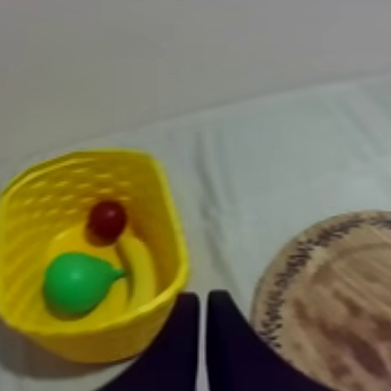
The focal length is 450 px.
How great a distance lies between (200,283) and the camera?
515mm

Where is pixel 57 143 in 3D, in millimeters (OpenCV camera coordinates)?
(-220, -83, 686)

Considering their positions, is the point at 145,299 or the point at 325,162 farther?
the point at 325,162

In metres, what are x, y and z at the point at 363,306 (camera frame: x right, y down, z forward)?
(0.190, 0.125, 0.464)

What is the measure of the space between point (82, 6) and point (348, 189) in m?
0.443

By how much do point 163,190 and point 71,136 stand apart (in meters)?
0.269

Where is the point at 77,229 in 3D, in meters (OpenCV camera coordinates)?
(-0.151, 0.044, 0.552)

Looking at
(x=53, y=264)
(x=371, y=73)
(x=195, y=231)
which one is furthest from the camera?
(x=371, y=73)

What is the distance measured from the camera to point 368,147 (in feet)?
2.116

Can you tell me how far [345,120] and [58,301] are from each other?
51.9 cm

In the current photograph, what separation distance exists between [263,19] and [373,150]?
262 millimetres

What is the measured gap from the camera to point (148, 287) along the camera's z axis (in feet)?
1.569

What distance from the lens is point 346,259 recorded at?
508 millimetres

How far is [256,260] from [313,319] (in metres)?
0.105

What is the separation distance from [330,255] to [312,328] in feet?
0.330

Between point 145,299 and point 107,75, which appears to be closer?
point 145,299

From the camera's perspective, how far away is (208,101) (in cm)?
71.4

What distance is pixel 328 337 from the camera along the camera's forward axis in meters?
0.445

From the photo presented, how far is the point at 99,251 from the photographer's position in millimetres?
529

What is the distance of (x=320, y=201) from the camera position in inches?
22.94

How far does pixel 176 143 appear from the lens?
694 mm

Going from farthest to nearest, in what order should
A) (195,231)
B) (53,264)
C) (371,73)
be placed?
(371,73) > (195,231) > (53,264)

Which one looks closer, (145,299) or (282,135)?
(145,299)
